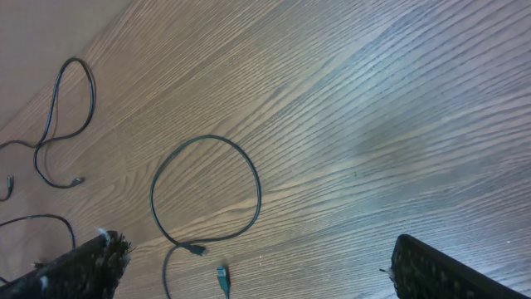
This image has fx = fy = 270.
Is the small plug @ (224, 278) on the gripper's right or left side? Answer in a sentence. From the hand's current position, the small plug @ (224, 278) is to the left.
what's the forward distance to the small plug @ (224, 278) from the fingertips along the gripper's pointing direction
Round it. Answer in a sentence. Projected onto the approach axis, the distance from the fingertips to the small plug @ (224, 278) comes to 0.22 m.
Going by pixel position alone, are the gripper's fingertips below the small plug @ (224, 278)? No.
